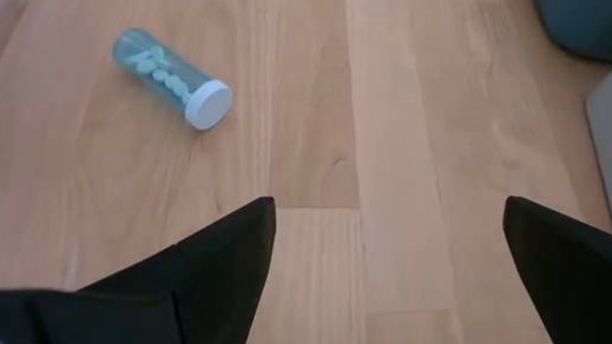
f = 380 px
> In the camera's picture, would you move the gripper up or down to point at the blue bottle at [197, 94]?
up
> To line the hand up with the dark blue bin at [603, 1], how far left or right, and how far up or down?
0.16 metres to the right; 0.06 metres up
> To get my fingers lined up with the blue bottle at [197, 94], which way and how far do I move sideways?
0.09 metres to the left
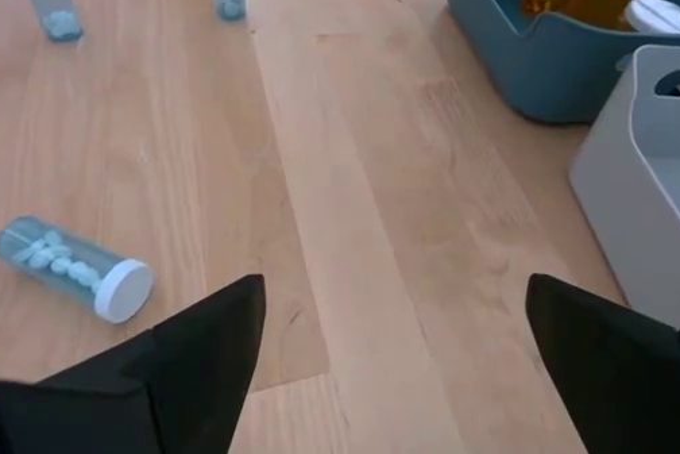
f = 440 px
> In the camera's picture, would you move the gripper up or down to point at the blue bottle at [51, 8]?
up
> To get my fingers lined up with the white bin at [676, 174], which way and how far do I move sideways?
0.21 metres to the right
